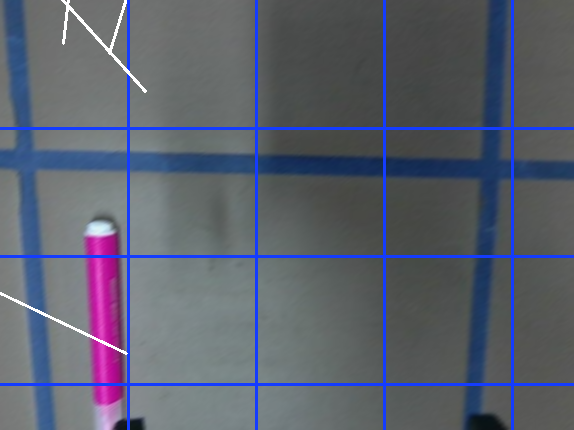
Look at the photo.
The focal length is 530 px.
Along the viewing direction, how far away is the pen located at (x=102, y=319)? 10.8 inches
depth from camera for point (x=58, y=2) 10.1 inches
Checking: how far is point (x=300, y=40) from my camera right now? 10.5 inches
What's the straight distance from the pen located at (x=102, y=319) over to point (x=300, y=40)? 7.0 inches
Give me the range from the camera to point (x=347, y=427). 11.7 inches
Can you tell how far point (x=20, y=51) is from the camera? 10.1 inches
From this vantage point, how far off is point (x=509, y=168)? 11.1 inches
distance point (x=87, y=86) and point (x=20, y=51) 1.4 inches
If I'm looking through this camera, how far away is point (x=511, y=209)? 11.2 inches
